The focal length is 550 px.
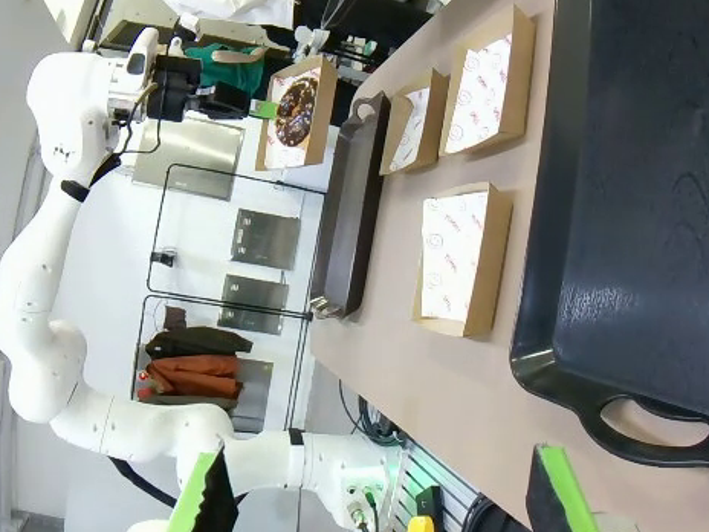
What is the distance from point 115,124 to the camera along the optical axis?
707 millimetres

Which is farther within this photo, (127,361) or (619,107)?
(127,361)

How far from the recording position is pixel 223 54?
8.492 feet

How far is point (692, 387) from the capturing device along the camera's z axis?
0.873 feet

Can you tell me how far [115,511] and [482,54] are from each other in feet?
13.94

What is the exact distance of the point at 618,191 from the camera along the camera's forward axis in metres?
0.35

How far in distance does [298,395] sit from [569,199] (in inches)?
156.70

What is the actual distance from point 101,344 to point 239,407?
115.9cm

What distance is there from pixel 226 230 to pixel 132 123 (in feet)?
11.34

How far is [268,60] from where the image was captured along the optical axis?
2782mm

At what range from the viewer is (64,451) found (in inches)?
142.17

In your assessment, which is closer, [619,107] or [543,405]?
[619,107]

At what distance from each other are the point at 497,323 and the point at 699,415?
0.25 m

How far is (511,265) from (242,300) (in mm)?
3764

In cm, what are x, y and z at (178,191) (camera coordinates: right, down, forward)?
(-131.9, -56.6, 400.1)

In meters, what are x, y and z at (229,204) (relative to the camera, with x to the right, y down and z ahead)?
(-0.936, -0.472, 4.101)

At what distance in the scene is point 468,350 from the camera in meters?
0.54

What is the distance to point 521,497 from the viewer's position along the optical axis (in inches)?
15.88

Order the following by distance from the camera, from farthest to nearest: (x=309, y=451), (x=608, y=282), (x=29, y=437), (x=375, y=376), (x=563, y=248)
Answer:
(x=29, y=437) → (x=309, y=451) → (x=375, y=376) → (x=563, y=248) → (x=608, y=282)

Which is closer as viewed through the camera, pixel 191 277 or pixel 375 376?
pixel 375 376

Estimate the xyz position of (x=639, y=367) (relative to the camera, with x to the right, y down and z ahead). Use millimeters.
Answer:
(177, 61, 310)

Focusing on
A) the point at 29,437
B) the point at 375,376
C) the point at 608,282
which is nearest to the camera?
the point at 608,282

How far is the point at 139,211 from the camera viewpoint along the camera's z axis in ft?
12.87
